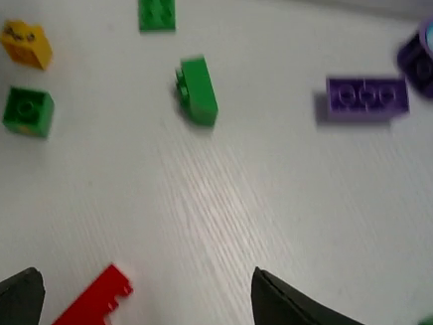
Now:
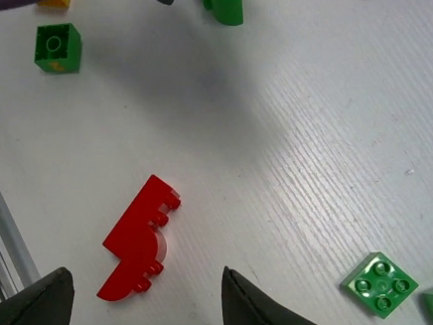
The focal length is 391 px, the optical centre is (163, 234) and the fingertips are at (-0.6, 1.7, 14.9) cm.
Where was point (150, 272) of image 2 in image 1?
out of view
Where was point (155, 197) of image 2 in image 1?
[111, 287]
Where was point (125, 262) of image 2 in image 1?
out of view
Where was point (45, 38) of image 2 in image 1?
[16, 99]
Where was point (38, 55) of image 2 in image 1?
[6, 116]
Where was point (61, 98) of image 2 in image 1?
[23, 161]
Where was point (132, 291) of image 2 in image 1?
out of view
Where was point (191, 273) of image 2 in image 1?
out of view
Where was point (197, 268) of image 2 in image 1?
out of view
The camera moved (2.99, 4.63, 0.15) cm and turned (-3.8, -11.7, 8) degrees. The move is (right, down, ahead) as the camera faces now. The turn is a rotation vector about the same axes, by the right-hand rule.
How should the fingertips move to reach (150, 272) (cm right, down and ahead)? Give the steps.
Match in image 1: out of view, so can't triangulate
Depth by eye ≈ 28.5 cm
Right of the camera = (x − centre x) × depth ÷ focal length = (150 − 163) × 28.5 ÷ 391 = -0.9 cm
Down from the camera = (y − centre y) × depth ÷ focal length = (272 − 234) × 28.5 ÷ 391 = 2.8 cm
From the fingertips = (right, down, depth) − fingertips = (-0.9, 2.8, 28.5) − (-0.6, 1.7, 14.9) = (-0.3, 1.1, 13.6) cm
Between the fingers? no
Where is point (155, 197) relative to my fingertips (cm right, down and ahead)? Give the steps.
Match in image 1: (111, 287)
Lens distortion: small
Corrected for the turn = (111, 287) rotated by (3.8, 11.7, -8) degrees = (197, 262)
Shift in y = 262 − 197 = 65 px
Pixels from centre = 262 − 234 = 28 px
Depth = (focal length × move down − pixels from centre × move ahead) ÷ shift = (391 × 4.63 − 28 × 0.15) ÷ 65 = (1810.33 − 4.2) ÷ 65 = 1806.13 ÷ 65 = 27.8 cm
Right of the camera = (x − centre x) × depth ÷ focal length = (155 − 163) × 27.8 ÷ 391 = -0.6 cm
Down from the camera = (y − centre y) × depth ÷ focal length = (197 − 234) × 27.8 ÷ 391 = -2.6 cm
From the fingertips = (right, down, depth) − fingertips = (-0.6, -2.6, 27.8) − (-0.6, 1.7, 14.9) = (0.0, -4.3, 12.9) cm
Between the fingers? no
